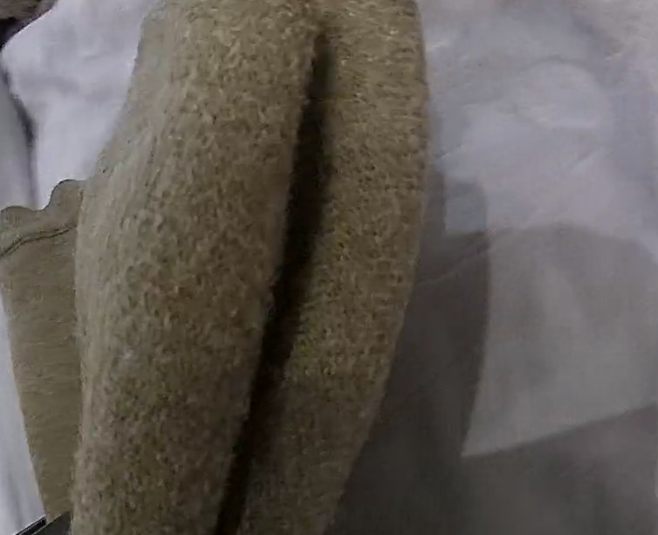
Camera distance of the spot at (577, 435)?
About 4 in
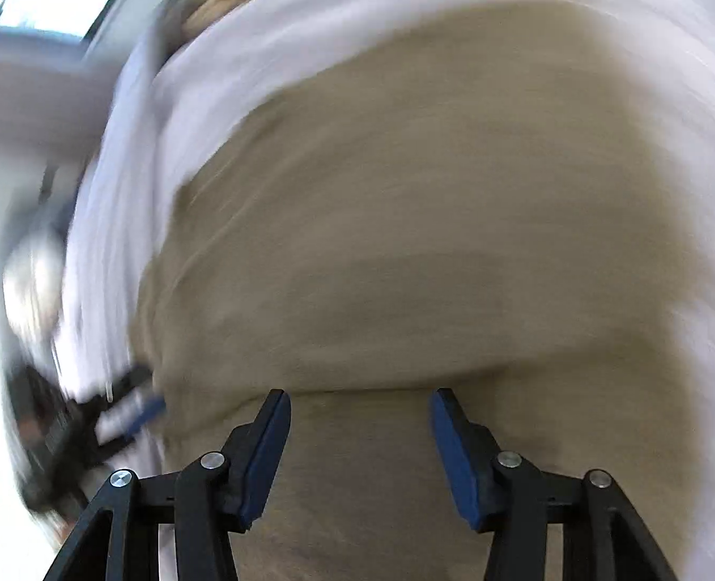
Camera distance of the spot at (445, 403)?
About 4 in
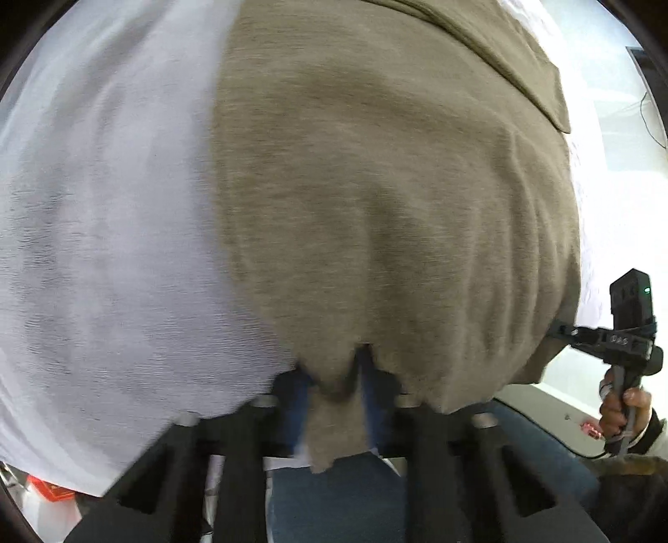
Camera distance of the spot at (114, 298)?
About 3 in
